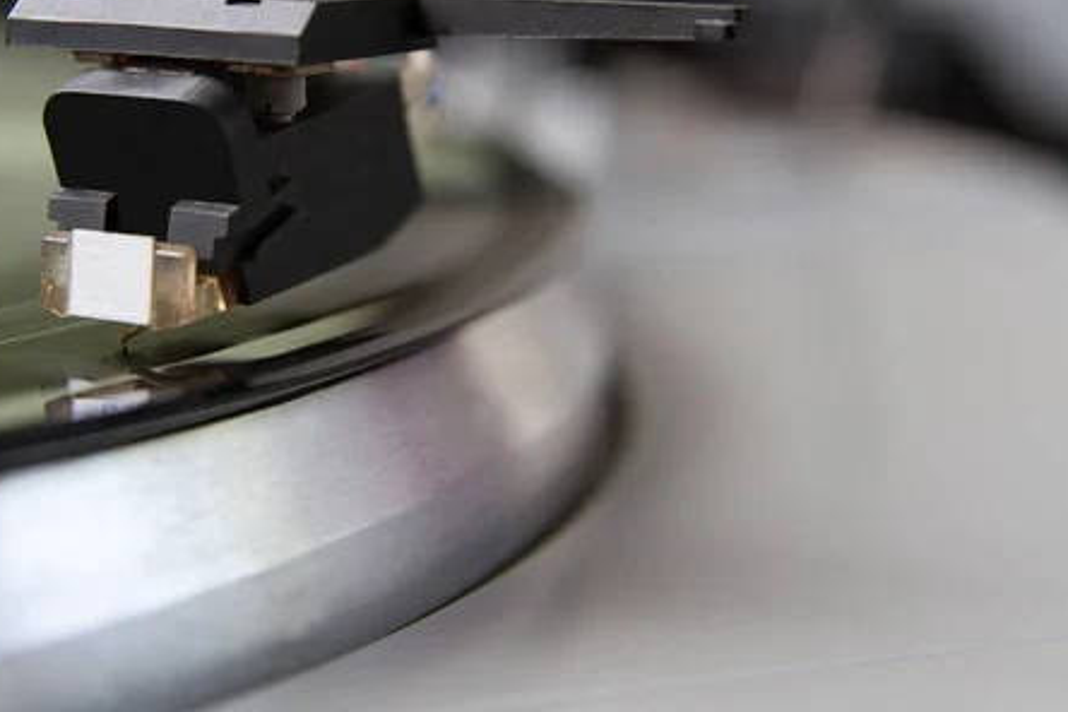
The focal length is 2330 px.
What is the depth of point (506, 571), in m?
0.179
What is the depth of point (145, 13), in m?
0.162
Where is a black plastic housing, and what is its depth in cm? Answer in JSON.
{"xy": [241, 167], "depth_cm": 16.2}
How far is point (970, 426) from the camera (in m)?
0.207
